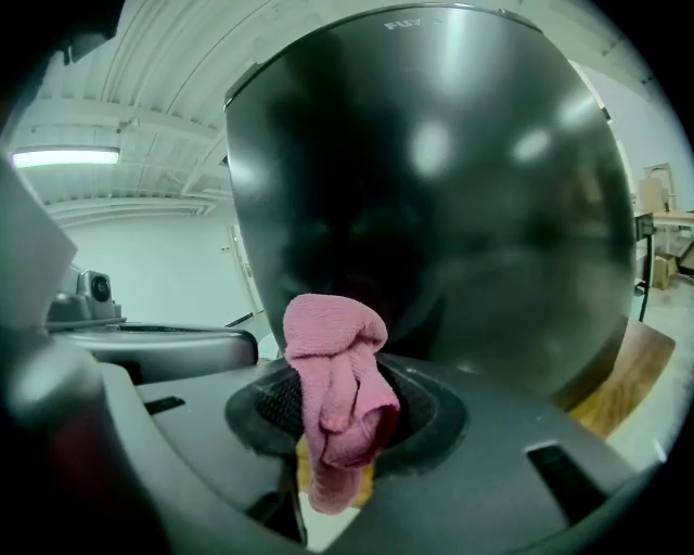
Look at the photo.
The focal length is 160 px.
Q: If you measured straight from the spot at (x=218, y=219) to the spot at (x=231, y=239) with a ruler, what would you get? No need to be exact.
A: I get 0.50 m.
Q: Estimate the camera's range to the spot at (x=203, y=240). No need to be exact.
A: 2.47 m.
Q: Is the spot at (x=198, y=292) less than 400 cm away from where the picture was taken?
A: Yes.
